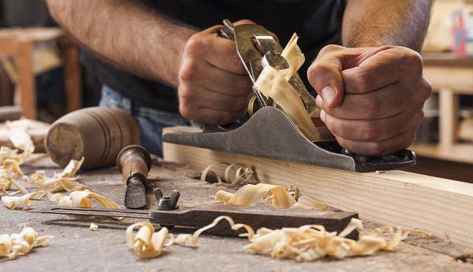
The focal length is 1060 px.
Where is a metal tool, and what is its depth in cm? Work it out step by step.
Location: (232, 211)
Opposite edges: (38, 211), (357, 216)
Apparent size = sqrt((357 - 38)**2 + (216 - 211)**2) = 319 px
Actual size ~ 23.2 cm
Depth = focal length * actual size / apparent size = 1060 * 23.2 / 319 = 77.1 cm
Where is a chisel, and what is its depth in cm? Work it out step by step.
Location: (135, 174)
Opposite edges: (133, 145), (135, 208)
Apparent size = sqrt((135 - 133)**2 + (208 - 145)**2) = 63 px
Actual size ~ 5.8 cm
Depth = focal length * actual size / apparent size = 1060 * 5.8 / 63 = 97.6 cm
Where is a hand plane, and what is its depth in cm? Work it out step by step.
Location: (273, 121)
Opposite edges: (221, 34), (408, 166)
Apparent size = sqrt((408 - 221)**2 + (166 - 34)**2) = 229 px
Actual size ~ 20.5 cm
Depth = focal length * actual size / apparent size = 1060 * 20.5 / 229 = 94.9 cm
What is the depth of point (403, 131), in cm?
87.2
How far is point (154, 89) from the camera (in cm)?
127.3
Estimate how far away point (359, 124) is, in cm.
85.9
